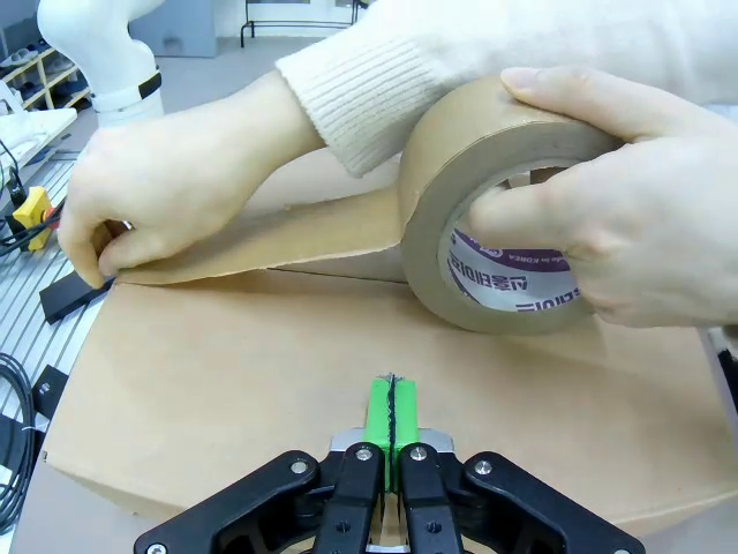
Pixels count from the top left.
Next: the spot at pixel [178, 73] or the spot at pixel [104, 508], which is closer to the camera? spot at pixel [104, 508]
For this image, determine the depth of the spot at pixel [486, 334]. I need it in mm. 204
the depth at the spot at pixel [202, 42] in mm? 3015
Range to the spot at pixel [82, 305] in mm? 476
